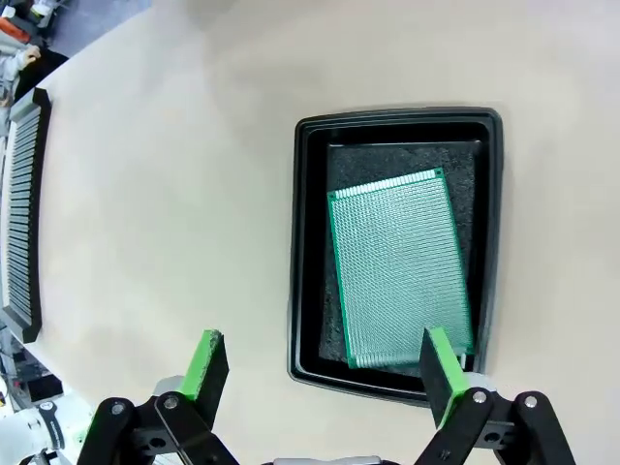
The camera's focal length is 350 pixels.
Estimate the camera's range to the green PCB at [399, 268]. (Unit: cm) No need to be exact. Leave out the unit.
22
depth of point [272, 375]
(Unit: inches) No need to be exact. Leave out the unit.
11
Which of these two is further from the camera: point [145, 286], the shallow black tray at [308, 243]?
point [145, 286]
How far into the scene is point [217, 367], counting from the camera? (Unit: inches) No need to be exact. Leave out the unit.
5
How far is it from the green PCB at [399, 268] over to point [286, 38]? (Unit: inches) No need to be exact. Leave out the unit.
9
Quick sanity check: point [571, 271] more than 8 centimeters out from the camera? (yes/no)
yes
